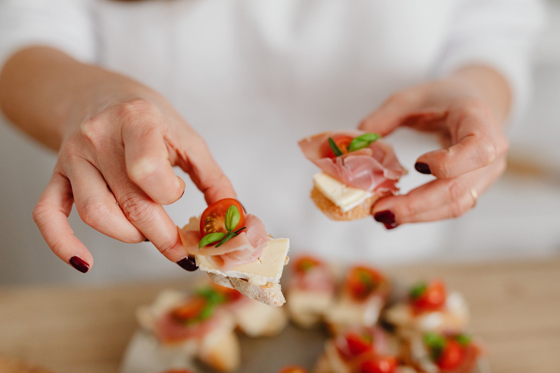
Q: camera to the brie cheese wedge at (257, 267) distance pls
Report lengths in millimetres.
A: 279
Q: From the camera, how far is the basil sprig at (355, 143)? Report lengths in millimetres.
A: 326
Q: Find the depth of the surface at (42, 100). Report lengths in millimetres.
A: 345
Q: Roughly how far is the cherry tomato half at (219, 216) from the slice of bread at (251, 290) in the actual scene? Report lengths in millimetres.
A: 49
Q: So how far away from us is the cherry tomato half at (219, 216) in this picture? Report lengths in millimetres.
A: 268
